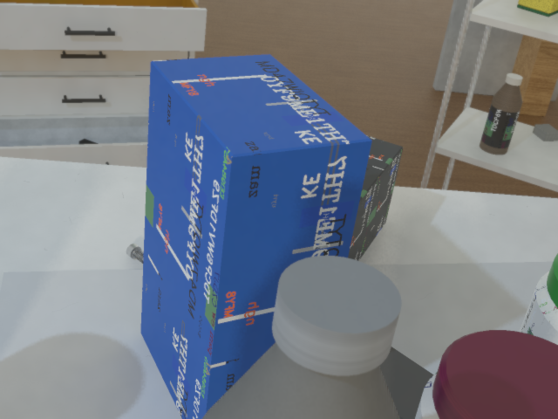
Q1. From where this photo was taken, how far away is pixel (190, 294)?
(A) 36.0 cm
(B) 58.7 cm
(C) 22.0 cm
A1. (A) 36.0 cm

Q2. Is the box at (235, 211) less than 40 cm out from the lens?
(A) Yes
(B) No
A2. (A) Yes

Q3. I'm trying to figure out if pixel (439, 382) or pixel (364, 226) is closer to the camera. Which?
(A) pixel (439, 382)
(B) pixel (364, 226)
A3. (A) pixel (439, 382)

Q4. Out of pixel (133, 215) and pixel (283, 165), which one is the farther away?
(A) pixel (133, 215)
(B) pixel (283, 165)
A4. (A) pixel (133, 215)

